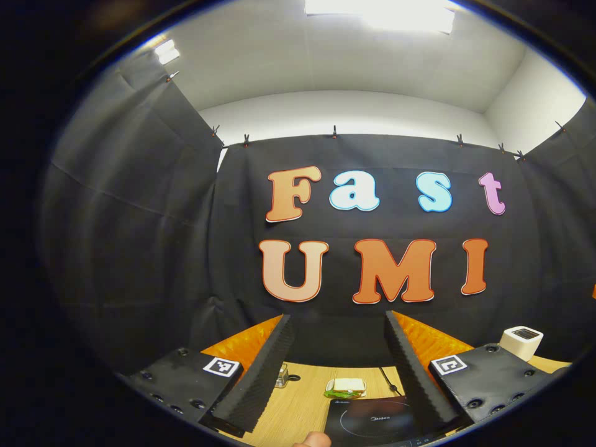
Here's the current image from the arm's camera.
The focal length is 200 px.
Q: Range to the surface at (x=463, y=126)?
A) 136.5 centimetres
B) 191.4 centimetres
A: A) 136.5 centimetres
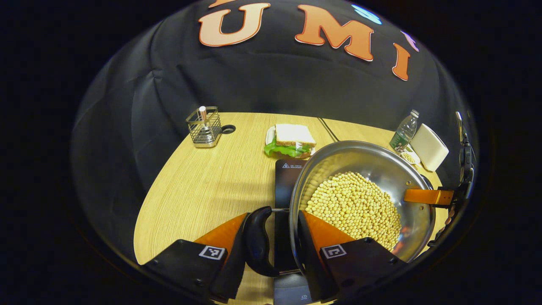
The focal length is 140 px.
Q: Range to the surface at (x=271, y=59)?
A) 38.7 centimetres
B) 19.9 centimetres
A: A) 38.7 centimetres
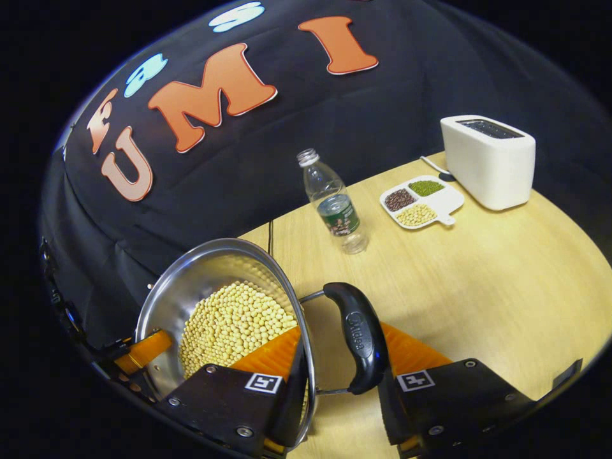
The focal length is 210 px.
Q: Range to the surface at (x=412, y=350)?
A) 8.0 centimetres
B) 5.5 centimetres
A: A) 8.0 centimetres
